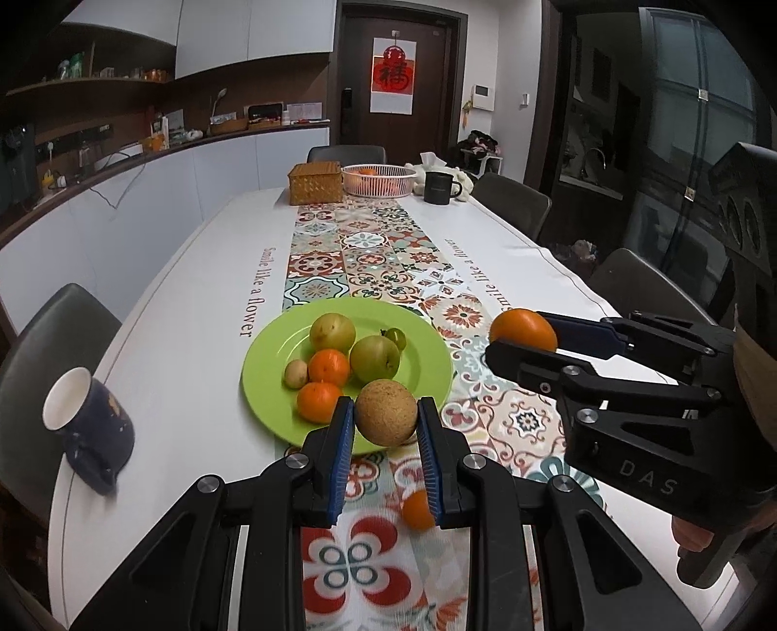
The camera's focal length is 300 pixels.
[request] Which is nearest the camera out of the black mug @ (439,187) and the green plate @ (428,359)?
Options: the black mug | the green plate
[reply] the green plate
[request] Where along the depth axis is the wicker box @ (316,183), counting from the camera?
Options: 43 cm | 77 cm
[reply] 77 cm
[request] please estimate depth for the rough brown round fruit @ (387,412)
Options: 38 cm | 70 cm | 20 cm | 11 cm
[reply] 11 cm
